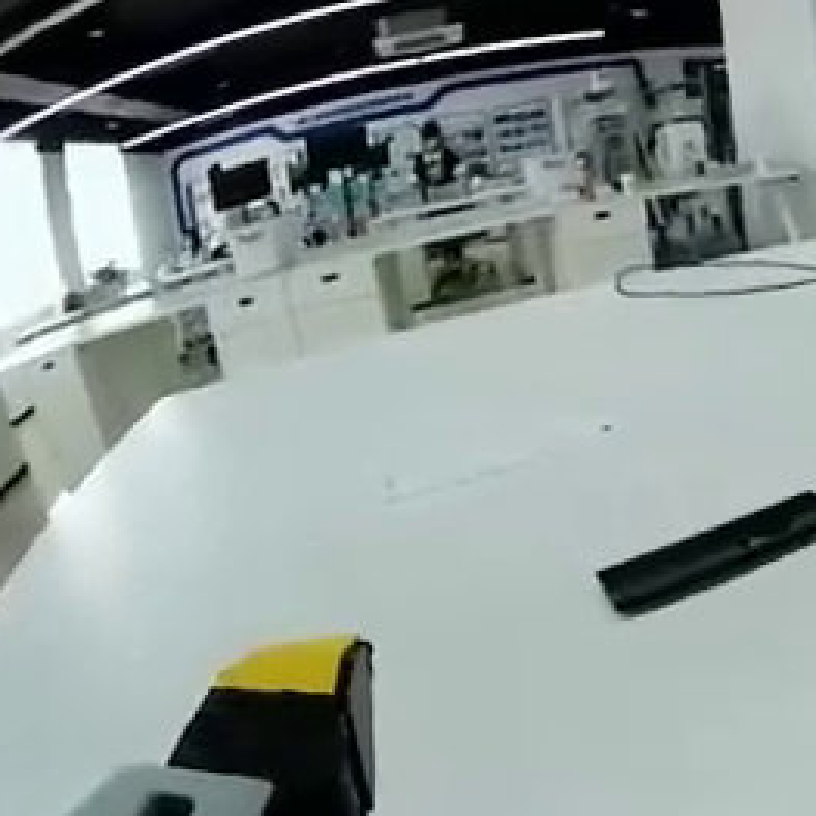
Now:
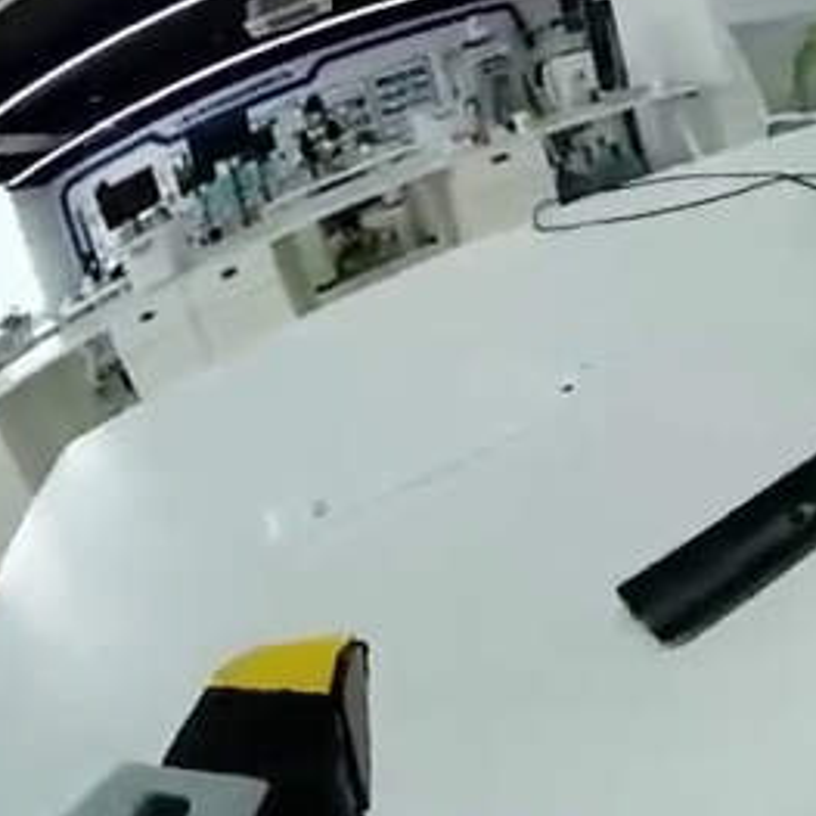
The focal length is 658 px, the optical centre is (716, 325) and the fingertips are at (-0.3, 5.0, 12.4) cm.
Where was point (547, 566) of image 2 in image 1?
[541, 563]
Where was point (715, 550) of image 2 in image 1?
[677, 557]
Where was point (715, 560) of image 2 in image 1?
[675, 563]
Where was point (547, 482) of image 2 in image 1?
[569, 495]
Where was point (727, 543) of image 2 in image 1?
[689, 554]
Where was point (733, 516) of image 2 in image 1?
[699, 536]
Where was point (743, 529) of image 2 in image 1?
[704, 545]
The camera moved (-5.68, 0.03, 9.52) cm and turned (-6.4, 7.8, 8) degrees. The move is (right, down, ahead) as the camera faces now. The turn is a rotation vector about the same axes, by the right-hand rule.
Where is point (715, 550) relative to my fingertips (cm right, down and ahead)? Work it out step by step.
Match in image 1: (677, 557)
Lens distortion: small
Corrected for the turn = (677, 557) rotated by (6.4, -7.8, -8) degrees = (616, 489)
Parallax in x = 616 - 715 = -99 px
Pixels from centre = 616 - 716 = -100 px
Depth = (focal length * move right - pixels from centre * move ahead) / parallax = (658 * (-5.68) - (-100) * 9.52) / (-99) = (-3737.44 - (-952)) / (-99) = -2785.44 / (-99) = 28.1 cm
Right of the camera ≈ -0.1 cm
Down from the camera ≈ 10.1 cm
From the fingertips = (right, down, depth) - fingertips = (-0.1, 10.1, 28.1) - (-0.3, 5.0, 12.4) = (0.2, 5.1, 15.7) cm
If I closed now, would that point be between the fingertips? no
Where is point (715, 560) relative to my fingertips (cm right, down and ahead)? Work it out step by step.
Match in image 1: (675, 563)
Lens distortion: small
Corrected for the turn = (675, 563) rotated by (6.4, -7.8, -8) degrees = (615, 495)
Parallax in x = 615 - 715 = -100 px
Pixels from centre = 615 - 716 = -101 px
Depth = (focal length * move right - pixels from centre * move ahead) / parallax = (658 * (-5.68) - (-101) * 9.52) / (-100) = (-3737.44 - (-961.52)) / (-100) = -2775.92 / (-100) = 27.8 cm
Right of the camera ≈ -0.1 cm
Down from the camera ≈ 10.4 cm
From the fingertips = (right, down, depth) - fingertips = (-0.1, 10.4, 27.8) - (-0.3, 5.0, 12.4) = (0.2, 5.4, 15.4) cm
If I closed now, would that point be between the fingertips? no
